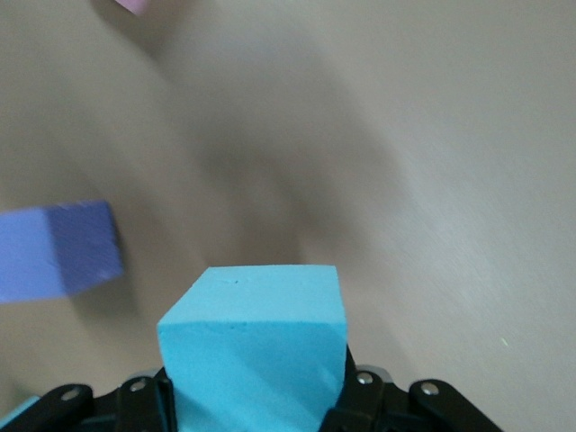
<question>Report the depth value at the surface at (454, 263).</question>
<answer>22.4 cm.</answer>
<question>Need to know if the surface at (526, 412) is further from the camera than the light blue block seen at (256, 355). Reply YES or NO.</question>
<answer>YES</answer>
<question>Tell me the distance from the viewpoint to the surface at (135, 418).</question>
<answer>Looks like 9.2 cm.</answer>
